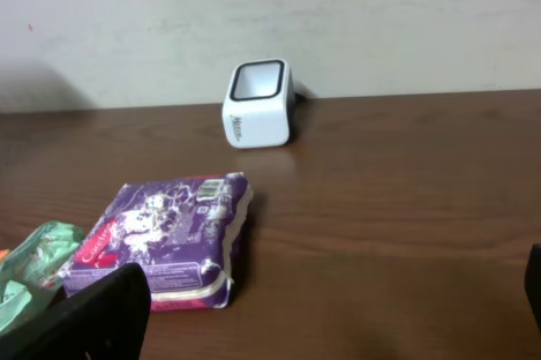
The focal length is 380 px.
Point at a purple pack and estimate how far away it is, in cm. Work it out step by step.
Location: (166, 227)
Edge pixels: (79, 248), (237, 239)
Apparent span = sqrt((237 - 79)^2 + (248 - 239)^2) = 158 px
True span ≈ 12.3 cm
Distance = focal length * true span / apparent span = 380 * 12.3 / 158 = 29.6 cm
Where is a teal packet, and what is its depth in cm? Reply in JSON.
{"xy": [23, 283], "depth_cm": 30.3}
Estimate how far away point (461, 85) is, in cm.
58.1
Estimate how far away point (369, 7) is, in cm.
54.5
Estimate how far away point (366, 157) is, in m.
0.462
